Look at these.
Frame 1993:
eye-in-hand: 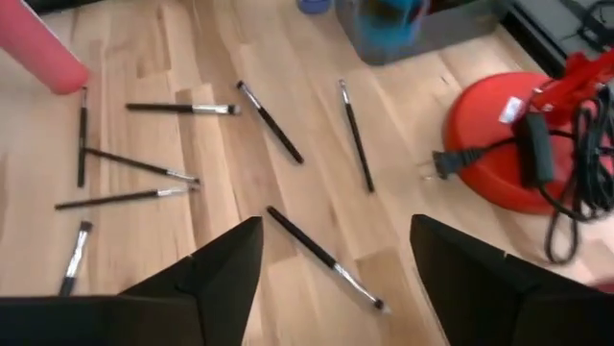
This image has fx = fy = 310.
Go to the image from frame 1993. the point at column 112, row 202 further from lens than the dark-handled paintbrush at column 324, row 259 yes
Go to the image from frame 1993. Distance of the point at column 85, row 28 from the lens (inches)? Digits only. 17.2
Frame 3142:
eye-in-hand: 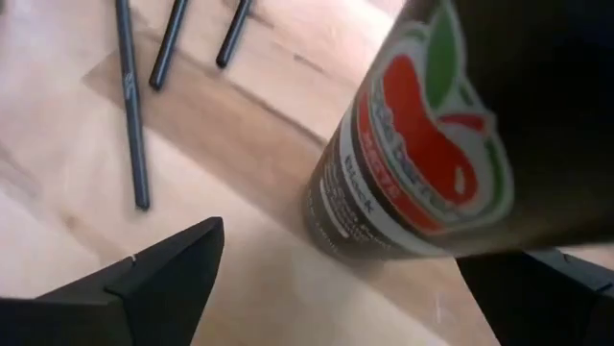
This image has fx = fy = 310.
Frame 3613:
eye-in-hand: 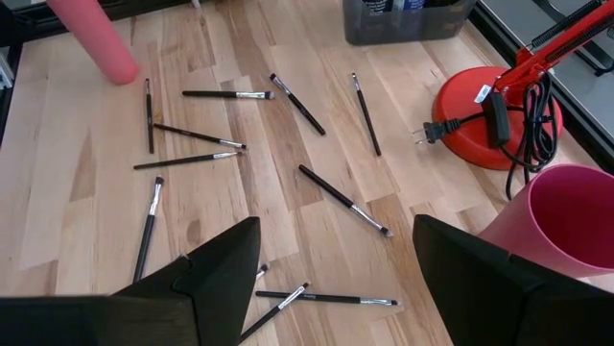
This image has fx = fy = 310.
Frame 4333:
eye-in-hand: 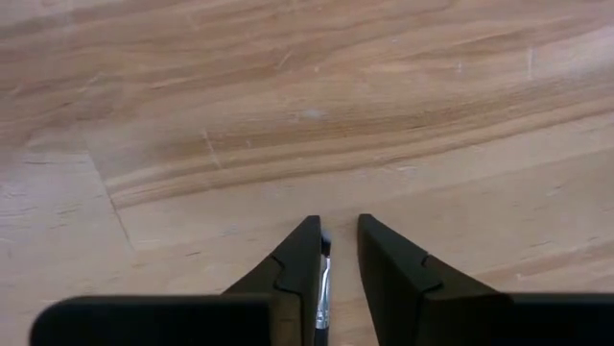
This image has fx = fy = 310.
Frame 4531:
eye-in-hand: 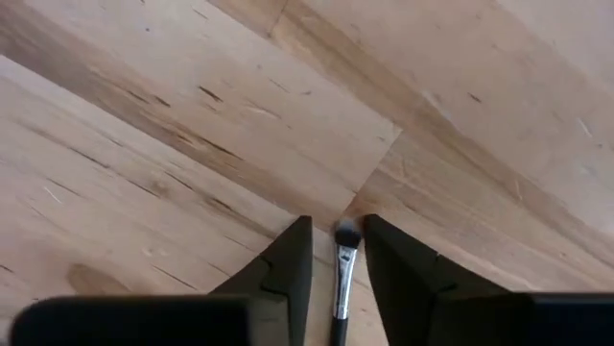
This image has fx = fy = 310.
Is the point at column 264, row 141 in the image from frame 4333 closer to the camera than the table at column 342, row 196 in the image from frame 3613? yes
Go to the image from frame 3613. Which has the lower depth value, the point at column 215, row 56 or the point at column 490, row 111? point at column 490, row 111
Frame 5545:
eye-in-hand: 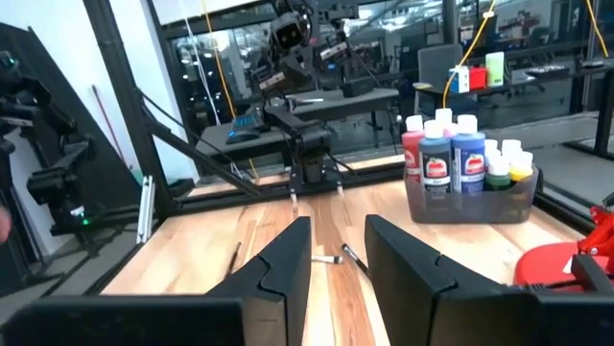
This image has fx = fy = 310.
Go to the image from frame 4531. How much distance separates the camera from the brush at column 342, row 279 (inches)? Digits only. 4.2
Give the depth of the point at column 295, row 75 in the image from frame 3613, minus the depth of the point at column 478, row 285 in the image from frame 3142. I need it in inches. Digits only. 14.5
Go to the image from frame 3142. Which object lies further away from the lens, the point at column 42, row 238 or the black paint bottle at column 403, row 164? point at column 42, row 238
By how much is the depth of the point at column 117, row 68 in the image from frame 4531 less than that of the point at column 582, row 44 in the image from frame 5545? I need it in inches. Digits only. 129.4
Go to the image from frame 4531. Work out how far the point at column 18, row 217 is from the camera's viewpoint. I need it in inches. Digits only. 3.8
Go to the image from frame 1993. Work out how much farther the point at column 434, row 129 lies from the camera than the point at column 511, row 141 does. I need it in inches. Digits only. 2.0
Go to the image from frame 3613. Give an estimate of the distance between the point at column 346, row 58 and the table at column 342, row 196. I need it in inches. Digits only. 9.1
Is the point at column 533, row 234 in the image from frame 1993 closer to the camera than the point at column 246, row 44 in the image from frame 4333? no
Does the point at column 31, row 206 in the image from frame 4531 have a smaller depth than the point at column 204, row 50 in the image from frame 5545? yes
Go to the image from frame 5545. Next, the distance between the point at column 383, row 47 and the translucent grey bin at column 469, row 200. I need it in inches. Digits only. 140.3
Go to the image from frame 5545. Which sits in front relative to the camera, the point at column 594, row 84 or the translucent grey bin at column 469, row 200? translucent grey bin at column 469, row 200
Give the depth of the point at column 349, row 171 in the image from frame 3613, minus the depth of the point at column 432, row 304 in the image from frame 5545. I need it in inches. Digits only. 12.6
